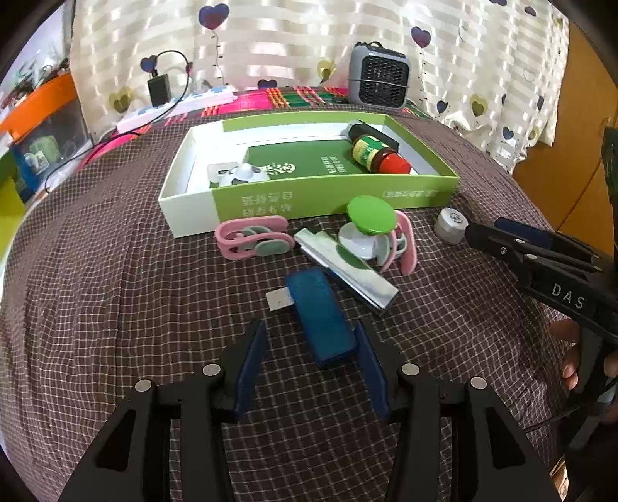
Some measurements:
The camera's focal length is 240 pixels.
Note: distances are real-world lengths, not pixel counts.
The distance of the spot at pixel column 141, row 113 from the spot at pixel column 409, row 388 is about 550 mm.
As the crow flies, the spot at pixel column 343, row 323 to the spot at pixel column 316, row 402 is 42 mm.
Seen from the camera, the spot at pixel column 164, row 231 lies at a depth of 160 mm.
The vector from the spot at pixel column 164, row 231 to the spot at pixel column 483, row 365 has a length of 245 mm.
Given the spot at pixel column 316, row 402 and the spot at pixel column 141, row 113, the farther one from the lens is the spot at pixel column 141, row 113.
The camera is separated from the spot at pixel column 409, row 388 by 67 mm.
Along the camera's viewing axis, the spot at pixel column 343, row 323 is 113 mm out.
